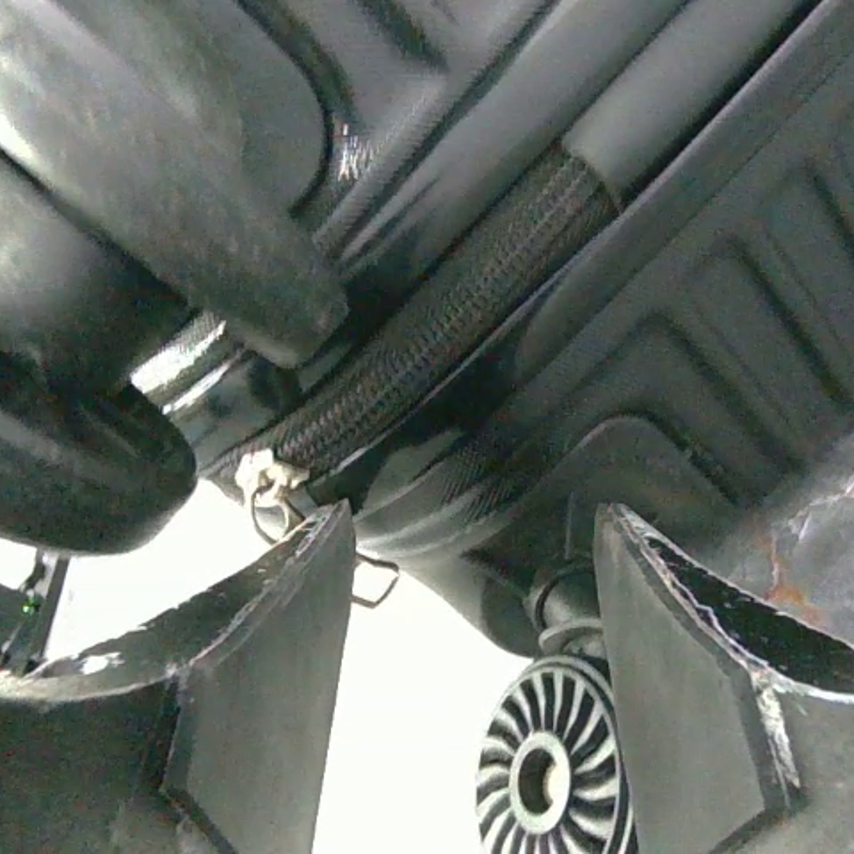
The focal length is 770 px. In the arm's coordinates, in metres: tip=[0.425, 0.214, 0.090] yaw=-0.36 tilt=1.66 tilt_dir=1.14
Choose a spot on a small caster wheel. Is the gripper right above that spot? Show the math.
Small caster wheel: at (550, 767)
Spot straight below the gripper: (472, 516)
Error right in the image ~ -0.015 m (measured parallel to the ground, though from here the point appears right of the landing spot)
Error up in the image ~ -0.031 m
Image right, in the arm's axes = (cos(yaw), sin(yaw)) = (cos(-0.36), sin(-0.36)) = (0.936, -0.352)
Image up, in the arm's axes = (-sin(yaw), cos(yaw)) = (0.352, 0.936)
Move = error right * image right + error up * image up = -0.015 * (0.936, -0.352) + (-0.031) * (0.352, 0.936) = (-0.025, -0.024) m
Target = tip + move = (0.425, 0.214) + (-0.025, -0.024) = (0.400, 0.190) m
Distance to move = sqrt((-0.025)**2 + (-0.024)**2) = 0.035 m
Lined up (within 0.02 m)? 0.035 >= 0.02, so no
